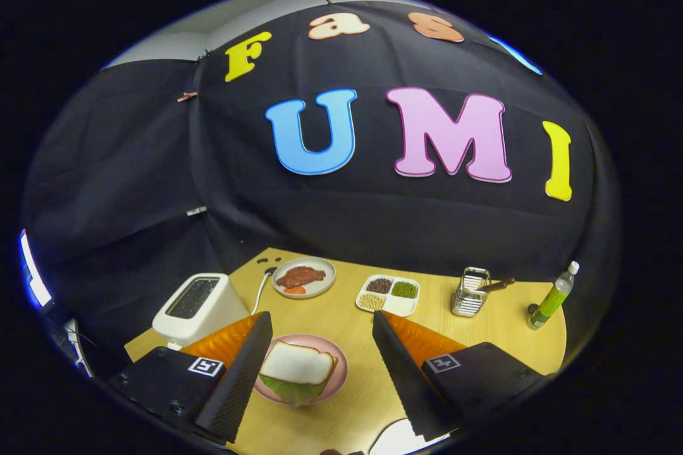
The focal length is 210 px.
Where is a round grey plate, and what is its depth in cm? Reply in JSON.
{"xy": [313, 287], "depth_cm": 60.6}
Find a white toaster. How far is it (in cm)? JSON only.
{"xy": [199, 309], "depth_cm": 31.6}
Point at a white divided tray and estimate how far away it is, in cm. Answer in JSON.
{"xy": [404, 308], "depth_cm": 45.2}
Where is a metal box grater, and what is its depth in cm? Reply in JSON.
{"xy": [470, 294], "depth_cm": 36.3}
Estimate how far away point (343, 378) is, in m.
0.29
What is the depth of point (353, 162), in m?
0.57
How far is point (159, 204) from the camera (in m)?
0.75
